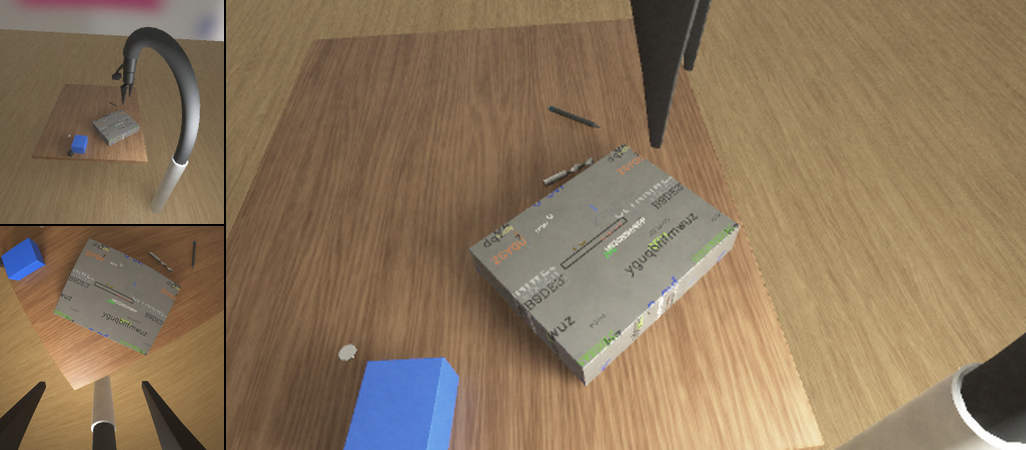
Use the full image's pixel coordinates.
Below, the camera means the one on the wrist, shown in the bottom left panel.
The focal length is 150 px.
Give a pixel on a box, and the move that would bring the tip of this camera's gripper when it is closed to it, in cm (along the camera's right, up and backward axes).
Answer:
(117, 297), offset (2.8, 13.2, -22.8)

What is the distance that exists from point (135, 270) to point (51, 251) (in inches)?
9.12

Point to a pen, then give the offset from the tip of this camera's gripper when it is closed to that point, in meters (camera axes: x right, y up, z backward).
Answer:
(193,254), offset (0.261, 0.283, -0.250)

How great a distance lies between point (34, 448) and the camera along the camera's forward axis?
1382 mm

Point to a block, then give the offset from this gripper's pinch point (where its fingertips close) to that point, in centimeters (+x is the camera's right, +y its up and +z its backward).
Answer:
(0,262), offset (-28.8, 24.6, -19.0)

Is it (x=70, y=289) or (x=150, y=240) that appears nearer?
(x=70, y=289)

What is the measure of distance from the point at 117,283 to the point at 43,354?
960 mm

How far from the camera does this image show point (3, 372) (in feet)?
3.644

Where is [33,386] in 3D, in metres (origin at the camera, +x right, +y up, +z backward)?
(-0.665, -0.416, -1.160)

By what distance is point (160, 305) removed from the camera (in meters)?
0.358

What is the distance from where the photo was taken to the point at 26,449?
54.73 inches

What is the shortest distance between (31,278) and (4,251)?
0.455ft

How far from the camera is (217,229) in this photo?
35.3 cm

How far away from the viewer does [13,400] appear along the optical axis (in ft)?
3.894

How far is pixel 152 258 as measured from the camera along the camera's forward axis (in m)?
0.375

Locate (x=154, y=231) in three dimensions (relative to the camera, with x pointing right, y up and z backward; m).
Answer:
(0.125, 0.301, -0.354)

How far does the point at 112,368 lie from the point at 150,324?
171mm

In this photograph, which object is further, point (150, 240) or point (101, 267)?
point (150, 240)

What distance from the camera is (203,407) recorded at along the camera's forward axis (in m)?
1.370
